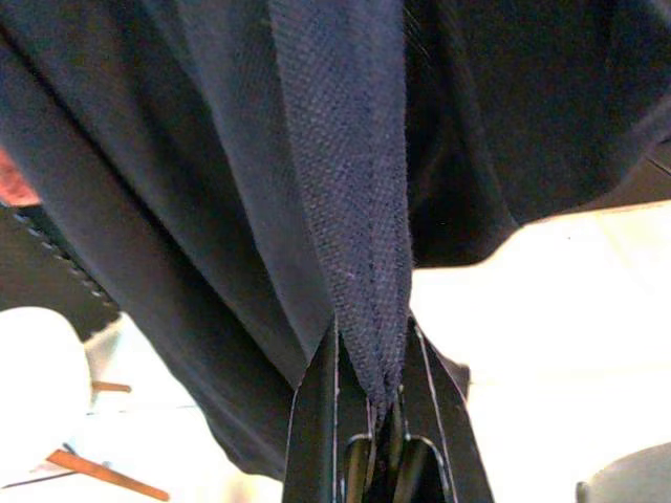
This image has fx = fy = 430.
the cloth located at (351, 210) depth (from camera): 63 millimetres.
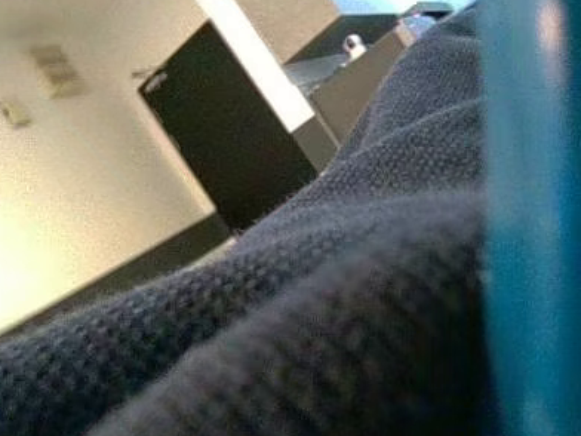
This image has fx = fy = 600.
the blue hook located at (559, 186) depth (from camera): 61 millimetres.
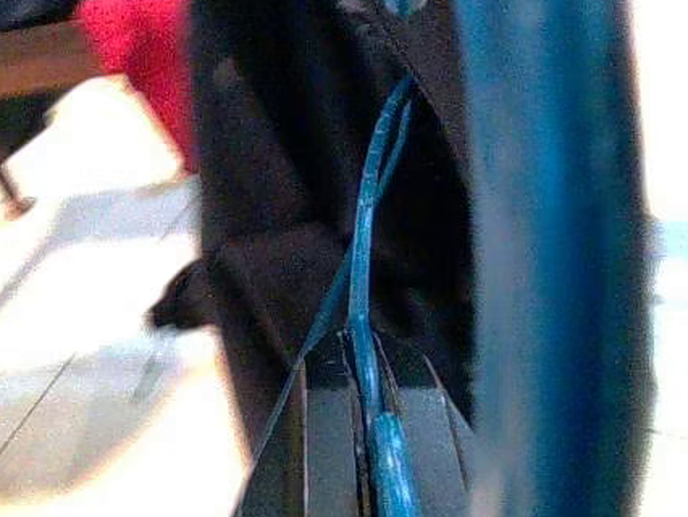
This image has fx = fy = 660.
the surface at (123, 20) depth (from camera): 625 millimetres.
